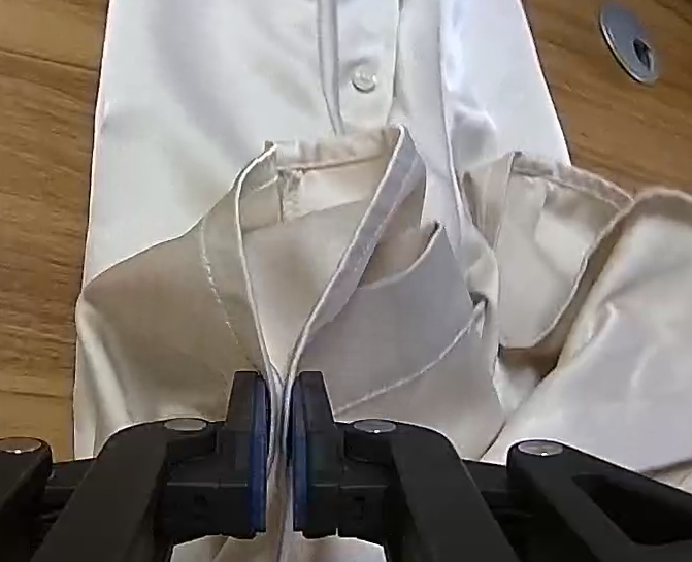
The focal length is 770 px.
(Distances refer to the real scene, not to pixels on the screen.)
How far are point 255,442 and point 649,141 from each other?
0.41 m

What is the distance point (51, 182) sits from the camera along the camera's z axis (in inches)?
9.18

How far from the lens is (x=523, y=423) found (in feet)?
0.83

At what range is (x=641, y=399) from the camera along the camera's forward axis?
0.28m

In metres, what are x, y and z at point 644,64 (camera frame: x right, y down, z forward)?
(0.203, -0.141, 0.479)

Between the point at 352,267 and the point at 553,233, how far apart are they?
7.05 inches

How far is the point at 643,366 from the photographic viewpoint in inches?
11.21

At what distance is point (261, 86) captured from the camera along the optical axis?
0.890 ft

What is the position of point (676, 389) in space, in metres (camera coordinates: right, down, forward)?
(0.130, 0.045, 0.283)

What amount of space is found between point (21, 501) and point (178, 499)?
0.069 ft

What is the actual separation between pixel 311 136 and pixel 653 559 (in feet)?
0.73

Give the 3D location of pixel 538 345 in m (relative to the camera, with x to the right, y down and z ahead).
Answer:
(0.077, 0.027, 0.303)

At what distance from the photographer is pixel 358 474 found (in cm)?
10.0

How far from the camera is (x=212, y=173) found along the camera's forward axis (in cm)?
24.5

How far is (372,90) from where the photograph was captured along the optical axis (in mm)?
310

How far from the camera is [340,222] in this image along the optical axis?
0.577 feet
